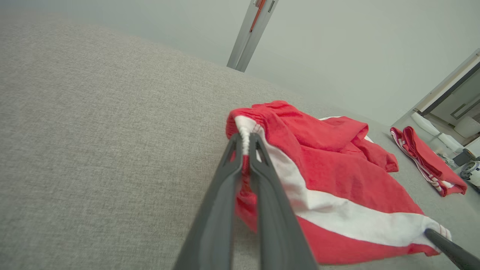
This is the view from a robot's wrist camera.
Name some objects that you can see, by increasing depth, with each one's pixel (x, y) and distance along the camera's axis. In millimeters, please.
folded red cloth: [342, 194]; 181 mm
folded red cloth: [434, 169]; 380 mm

